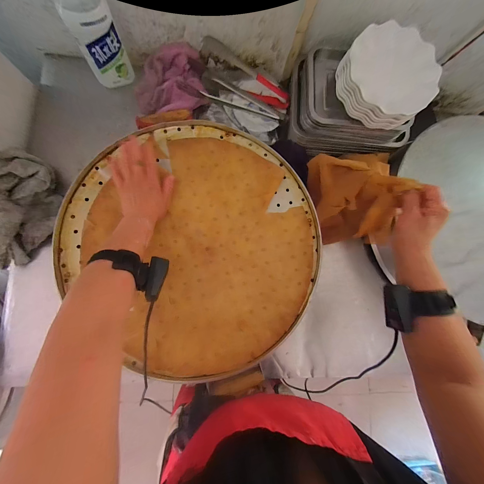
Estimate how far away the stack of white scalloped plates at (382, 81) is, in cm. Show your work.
Opposite edges: (389, 20), (389, 129)
Physical size: about 23.2 cm
Size in pixels = 129 - 20 = 109 px
Focal length: about 210 px
Depth = focal length * physical size / size in pixels = 210 * 23.2 / 109 = 44.7 cm
